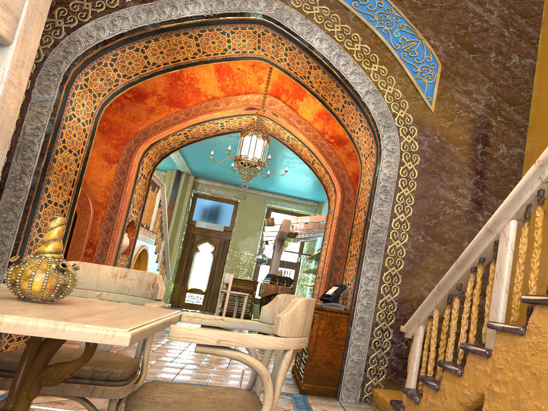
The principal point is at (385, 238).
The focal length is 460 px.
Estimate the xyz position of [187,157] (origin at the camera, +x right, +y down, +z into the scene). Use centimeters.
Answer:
(-570, -231, 1310)

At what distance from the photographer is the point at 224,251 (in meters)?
15.8

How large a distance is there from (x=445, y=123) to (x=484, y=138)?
0.60 metres

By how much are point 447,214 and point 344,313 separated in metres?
1.84

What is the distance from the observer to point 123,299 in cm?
289

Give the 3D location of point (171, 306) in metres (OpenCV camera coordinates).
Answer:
(-7.03, 2.27, 15.17)

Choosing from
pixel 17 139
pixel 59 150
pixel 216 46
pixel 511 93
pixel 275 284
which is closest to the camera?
pixel 17 139

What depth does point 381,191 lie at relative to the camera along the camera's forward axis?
18.6 ft

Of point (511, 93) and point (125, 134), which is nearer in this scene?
point (511, 93)

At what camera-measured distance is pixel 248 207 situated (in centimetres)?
1597

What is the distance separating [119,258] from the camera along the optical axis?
26.4 ft

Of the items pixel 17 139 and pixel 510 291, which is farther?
pixel 510 291

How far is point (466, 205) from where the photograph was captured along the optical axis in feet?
20.0

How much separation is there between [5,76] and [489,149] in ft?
16.8

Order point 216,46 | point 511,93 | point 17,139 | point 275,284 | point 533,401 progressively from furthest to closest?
point 275,284 > point 511,93 > point 216,46 > point 17,139 > point 533,401

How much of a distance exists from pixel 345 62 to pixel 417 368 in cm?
379

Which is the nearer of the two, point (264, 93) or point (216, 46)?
point (216, 46)

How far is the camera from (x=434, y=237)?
5.92 metres

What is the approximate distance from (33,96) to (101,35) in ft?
3.09

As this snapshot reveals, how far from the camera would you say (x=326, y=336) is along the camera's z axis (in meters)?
5.52

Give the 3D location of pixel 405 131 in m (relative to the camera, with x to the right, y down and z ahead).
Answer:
(0.26, -1.39, 5.95)

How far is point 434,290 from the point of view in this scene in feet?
13.8

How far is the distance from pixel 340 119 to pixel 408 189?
67.8 inches
